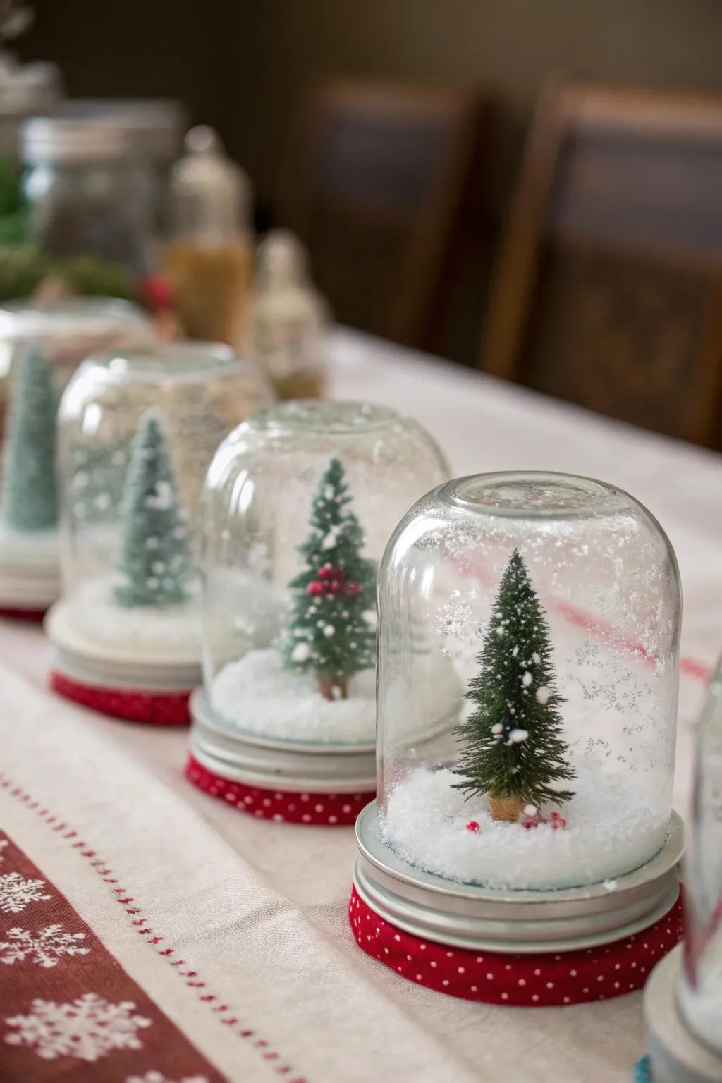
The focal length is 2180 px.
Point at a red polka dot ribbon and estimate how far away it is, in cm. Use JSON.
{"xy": [517, 968], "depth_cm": 57.6}
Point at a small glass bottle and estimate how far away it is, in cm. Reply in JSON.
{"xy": [209, 240], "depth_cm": 121.6}
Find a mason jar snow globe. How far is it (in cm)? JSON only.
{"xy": [525, 732], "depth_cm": 58.6}
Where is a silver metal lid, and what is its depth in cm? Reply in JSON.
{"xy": [513, 909], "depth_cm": 57.1}
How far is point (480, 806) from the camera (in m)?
0.59
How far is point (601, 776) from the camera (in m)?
0.60
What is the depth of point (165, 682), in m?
0.77
